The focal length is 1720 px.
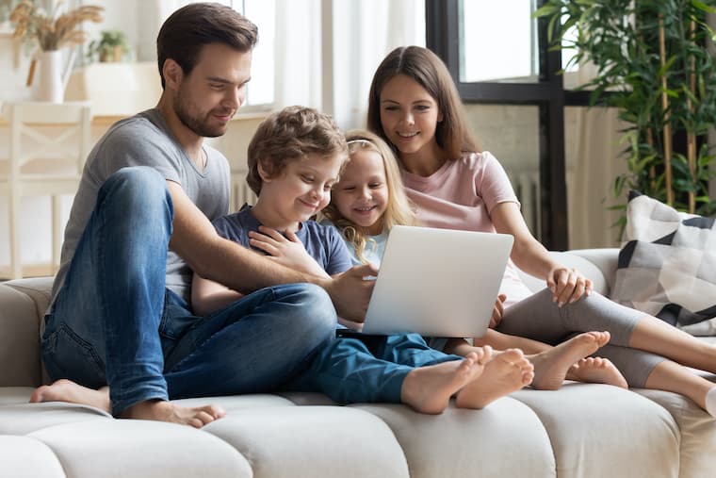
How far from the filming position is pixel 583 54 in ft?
20.8

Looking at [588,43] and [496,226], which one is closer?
[496,226]

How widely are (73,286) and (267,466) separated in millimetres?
696

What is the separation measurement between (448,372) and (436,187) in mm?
1593

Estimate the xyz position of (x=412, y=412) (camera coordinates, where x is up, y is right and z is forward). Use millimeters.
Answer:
(-259, 81, 2574)

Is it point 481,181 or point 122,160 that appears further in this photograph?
point 481,181

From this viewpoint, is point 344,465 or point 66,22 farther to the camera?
point 66,22

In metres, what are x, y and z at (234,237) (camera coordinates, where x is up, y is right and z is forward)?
(0.00, -0.24, 3.32)

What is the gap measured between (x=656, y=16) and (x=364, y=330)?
12.7 ft

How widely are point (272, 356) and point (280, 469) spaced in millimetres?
587

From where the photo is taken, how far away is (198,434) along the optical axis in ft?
7.48

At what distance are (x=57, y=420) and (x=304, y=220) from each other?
106 cm

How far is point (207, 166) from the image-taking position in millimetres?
3473

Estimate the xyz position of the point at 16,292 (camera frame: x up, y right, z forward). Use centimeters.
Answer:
(-11, -67, 339)

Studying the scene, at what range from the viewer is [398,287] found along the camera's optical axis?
291 centimetres

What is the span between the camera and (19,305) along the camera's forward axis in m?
3.34

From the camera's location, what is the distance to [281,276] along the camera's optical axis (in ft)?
10.1

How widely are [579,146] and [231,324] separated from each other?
449cm

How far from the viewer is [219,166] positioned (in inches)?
140

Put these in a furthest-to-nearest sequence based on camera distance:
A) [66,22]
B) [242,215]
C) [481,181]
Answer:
[66,22] → [481,181] → [242,215]

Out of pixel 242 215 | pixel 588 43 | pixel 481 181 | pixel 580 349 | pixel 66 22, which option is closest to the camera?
pixel 580 349

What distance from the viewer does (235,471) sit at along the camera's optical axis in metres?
2.22

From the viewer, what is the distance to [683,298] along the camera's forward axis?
13.8 ft
